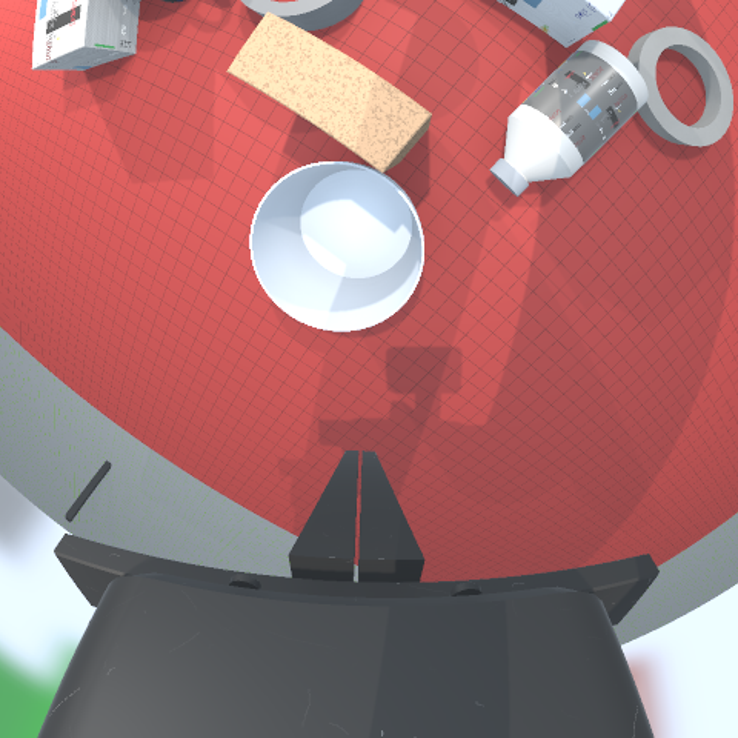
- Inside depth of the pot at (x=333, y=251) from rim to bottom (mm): 88 millimetres
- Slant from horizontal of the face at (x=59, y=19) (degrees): 0 degrees
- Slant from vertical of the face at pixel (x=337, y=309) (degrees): 5 degrees
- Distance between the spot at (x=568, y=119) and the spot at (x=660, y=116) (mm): 112 millimetres
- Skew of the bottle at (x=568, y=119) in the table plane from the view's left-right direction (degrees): 51 degrees
